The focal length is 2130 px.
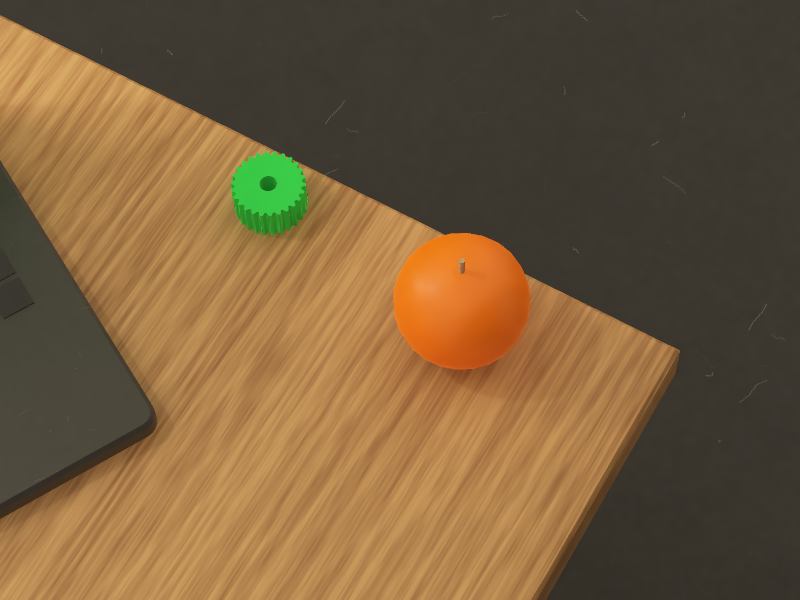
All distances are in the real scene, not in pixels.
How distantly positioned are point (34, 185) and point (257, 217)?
11.5 cm

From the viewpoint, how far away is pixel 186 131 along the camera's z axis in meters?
1.054

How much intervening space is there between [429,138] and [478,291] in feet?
2.873

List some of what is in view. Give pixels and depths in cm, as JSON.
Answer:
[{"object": "gear", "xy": [269, 193], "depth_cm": 101.5}]

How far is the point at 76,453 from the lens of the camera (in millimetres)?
963

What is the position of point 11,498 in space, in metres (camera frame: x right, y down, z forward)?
(-0.174, 0.089, 0.954)

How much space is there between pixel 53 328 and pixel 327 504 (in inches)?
6.06

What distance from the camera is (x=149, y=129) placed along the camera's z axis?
1.055m

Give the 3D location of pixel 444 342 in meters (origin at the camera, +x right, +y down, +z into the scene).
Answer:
(0.020, 0.019, 0.952)

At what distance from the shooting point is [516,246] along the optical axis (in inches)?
69.39

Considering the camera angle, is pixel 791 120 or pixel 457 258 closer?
pixel 457 258

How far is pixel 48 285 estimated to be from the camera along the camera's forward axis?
3.291 feet

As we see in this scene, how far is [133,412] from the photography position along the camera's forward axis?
97.2 centimetres

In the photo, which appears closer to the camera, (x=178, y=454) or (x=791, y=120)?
(x=178, y=454)

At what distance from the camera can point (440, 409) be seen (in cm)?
98.2

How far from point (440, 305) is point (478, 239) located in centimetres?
3.9

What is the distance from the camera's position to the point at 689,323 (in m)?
1.726
